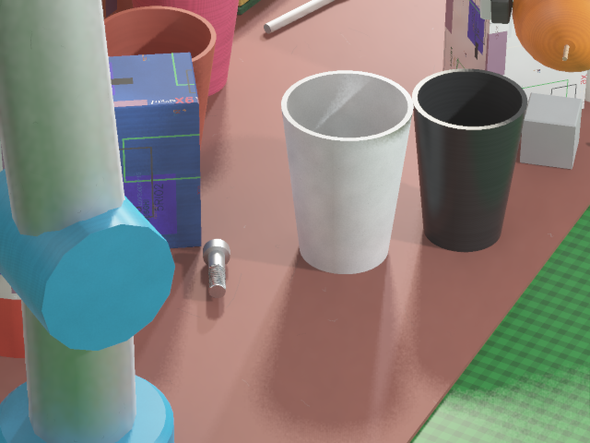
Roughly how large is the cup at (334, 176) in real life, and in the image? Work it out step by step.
Real size ≈ 11.4 cm
Opposite edges: (318, 268), (353, 71)
Size in the image = √((353 − 318)² + (268 − 71)²) = 200 px
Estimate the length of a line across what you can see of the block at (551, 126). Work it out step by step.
Real size ≈ 4.3 cm
Opposite edges: (546, 165), (555, 96)
Size in the image = √((555 − 546)² + (165 − 96)²) = 70 px
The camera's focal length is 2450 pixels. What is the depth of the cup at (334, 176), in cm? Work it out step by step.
Distance from the camera = focal length × real size ÷ size in the image = 2450 × 11.4 ÷ 200 = 139.7 cm
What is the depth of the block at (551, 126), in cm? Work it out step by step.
Distance from the camera = focal length × real size ÷ size in the image = 2450 × 4.3 ÷ 70 = 150.5 cm
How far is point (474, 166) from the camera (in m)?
1.383
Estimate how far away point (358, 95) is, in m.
1.406
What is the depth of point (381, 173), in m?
1.365
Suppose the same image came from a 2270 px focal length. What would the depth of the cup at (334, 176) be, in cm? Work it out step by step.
Distance from the camera = focal length × real size ÷ size in the image = 2270 × 11.4 ÷ 200 = 129.4 cm
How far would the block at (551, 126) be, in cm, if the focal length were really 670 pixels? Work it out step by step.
Distance from the camera = focal length × real size ÷ size in the image = 670 × 4.3 ÷ 70 = 41.2 cm
